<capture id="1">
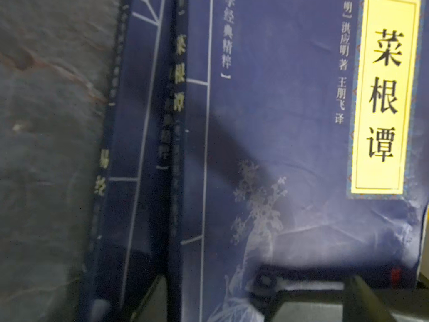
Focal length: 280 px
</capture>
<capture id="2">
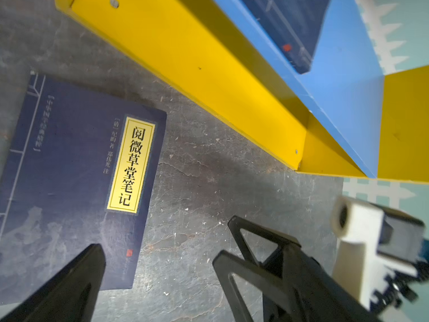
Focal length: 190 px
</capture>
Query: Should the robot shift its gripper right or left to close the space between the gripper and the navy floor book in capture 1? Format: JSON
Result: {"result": "right"}
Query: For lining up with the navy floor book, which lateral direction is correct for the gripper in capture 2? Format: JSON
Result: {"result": "left"}
